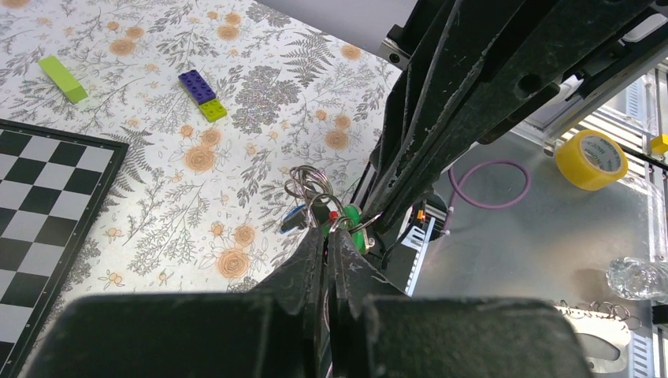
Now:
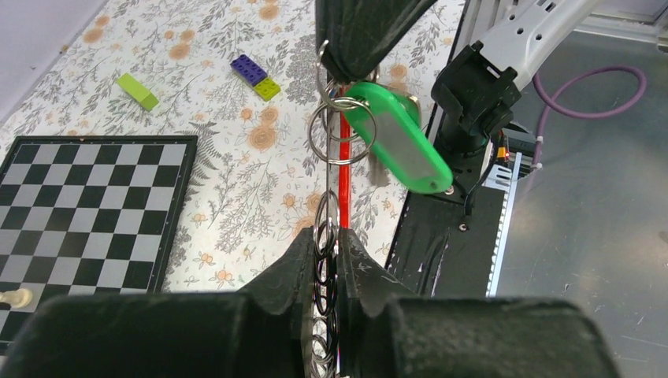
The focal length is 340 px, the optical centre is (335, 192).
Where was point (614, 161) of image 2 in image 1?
[503, 238]
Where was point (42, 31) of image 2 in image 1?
out of view
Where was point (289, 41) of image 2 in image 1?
[244, 67]
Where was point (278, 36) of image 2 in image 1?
[233, 59]
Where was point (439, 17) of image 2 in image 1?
[386, 81]
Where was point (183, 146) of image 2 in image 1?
[110, 153]
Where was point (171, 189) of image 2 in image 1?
[86, 197]
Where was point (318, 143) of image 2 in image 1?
[256, 176]
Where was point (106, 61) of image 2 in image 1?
[28, 34]
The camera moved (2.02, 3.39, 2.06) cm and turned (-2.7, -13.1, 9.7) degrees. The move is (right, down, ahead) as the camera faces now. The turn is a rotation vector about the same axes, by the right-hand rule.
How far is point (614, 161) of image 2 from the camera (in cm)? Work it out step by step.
Match in image 1: (503, 238)
Lens distortion: small
Without the rotation = (503, 238) rotated by (2.7, 13.1, -9.7) degrees = (618, 187)
Parallax in y = 187 - 161 = 26 px
Pixels from centre = 187 - 192 = -5 px
Depth = (focal length * move down - pixels from centre * move ahead) / parallax = (340 * 3.39 - (-5) * 2.06) / 26 = (1152.6 - (-10.3)) / 26 = 1162.9 / 26 = 44.7 cm
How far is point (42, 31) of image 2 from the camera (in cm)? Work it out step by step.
Match in image 1: out of view, so can't triangulate
Estimated depth ≈ 63.1 cm
